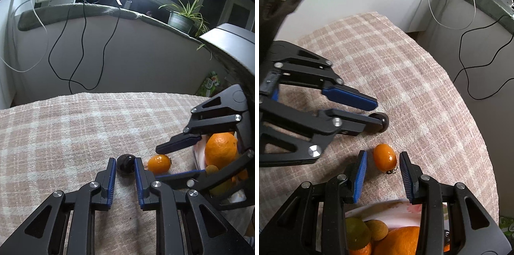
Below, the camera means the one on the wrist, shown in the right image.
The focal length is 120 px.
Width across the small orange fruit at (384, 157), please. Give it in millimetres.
22 mm
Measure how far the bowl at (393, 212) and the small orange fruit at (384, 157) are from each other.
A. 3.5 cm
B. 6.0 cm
B
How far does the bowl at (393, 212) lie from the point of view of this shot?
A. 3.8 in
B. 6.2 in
A
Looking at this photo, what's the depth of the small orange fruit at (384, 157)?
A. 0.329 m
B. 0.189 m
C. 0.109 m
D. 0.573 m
C
